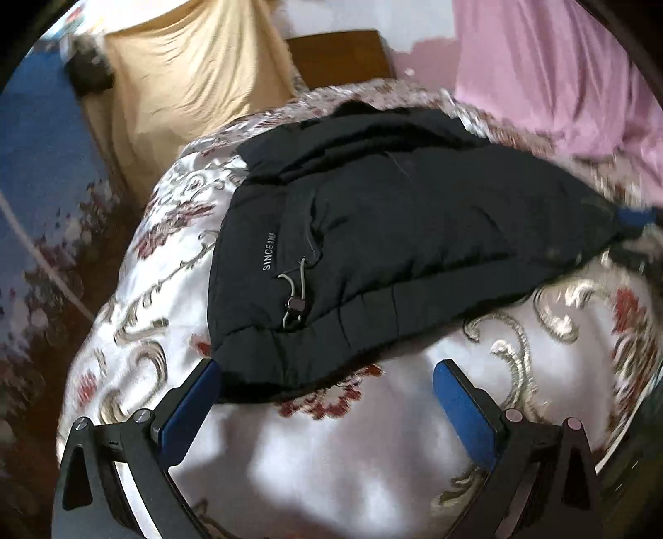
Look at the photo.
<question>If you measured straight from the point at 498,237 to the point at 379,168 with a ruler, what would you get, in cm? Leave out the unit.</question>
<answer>22.7</answer>
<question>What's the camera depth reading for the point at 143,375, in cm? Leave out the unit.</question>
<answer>13.2</answer>
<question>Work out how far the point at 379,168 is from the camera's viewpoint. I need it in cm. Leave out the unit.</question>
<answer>33.3</answer>
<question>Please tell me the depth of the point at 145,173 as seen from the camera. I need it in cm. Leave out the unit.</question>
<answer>103.7</answer>
